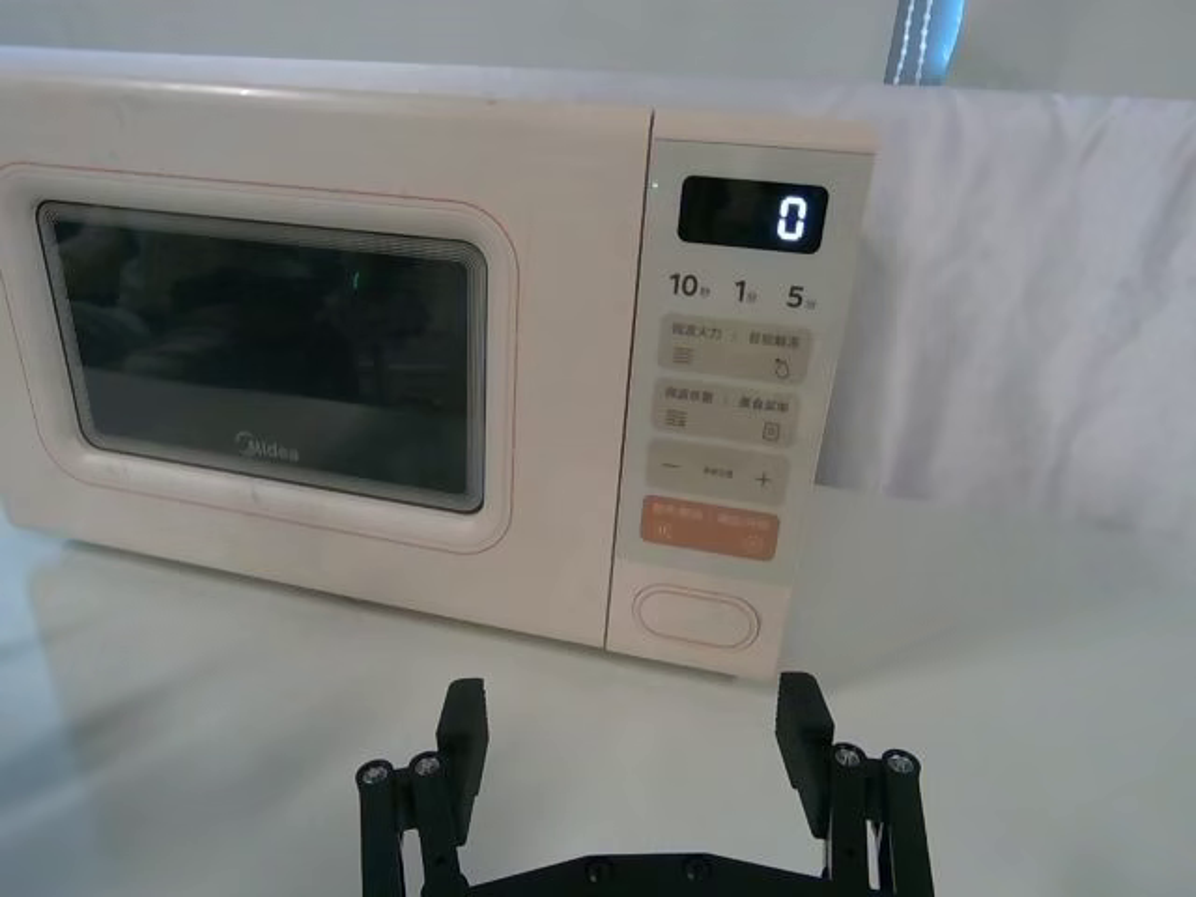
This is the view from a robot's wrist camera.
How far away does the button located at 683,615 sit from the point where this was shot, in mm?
337 millimetres
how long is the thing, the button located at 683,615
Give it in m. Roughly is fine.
0.06 metres
